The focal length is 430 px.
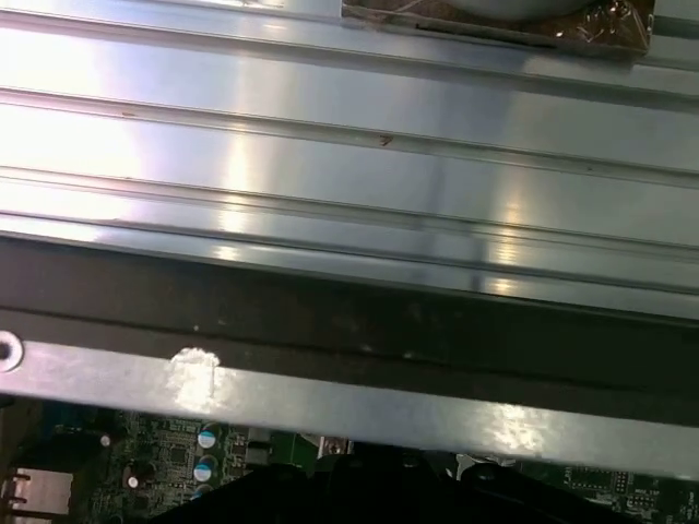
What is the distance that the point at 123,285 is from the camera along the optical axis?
51mm

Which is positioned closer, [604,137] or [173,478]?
[173,478]

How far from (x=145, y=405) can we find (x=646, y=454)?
61 mm

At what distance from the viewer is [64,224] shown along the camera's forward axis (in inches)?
8.49

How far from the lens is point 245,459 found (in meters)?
0.200

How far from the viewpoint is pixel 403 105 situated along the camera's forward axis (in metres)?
0.228

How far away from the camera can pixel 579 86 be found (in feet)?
0.753

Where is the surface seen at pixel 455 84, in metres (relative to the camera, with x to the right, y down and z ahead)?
(0.058, -0.098, 0.229)

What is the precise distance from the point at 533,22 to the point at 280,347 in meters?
0.240

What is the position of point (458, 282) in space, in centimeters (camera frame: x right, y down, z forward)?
(6.0, 0.8, 23.5)

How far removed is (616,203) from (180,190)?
0.236 metres

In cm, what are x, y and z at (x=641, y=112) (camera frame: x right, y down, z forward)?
(15.8, -8.4, 23.0)

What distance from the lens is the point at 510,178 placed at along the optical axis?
0.766ft

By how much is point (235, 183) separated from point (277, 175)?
2.3cm

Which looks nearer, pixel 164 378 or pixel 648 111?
pixel 164 378

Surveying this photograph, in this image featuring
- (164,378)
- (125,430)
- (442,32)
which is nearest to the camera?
(164,378)

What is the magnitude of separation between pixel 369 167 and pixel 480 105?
0.221 feet

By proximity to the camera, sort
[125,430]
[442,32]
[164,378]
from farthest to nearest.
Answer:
[442,32] > [125,430] > [164,378]

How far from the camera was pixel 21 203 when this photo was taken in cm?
21.3

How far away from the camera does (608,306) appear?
23.3cm

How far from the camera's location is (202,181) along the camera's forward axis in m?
0.229

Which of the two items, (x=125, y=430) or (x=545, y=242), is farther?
(x=545, y=242)
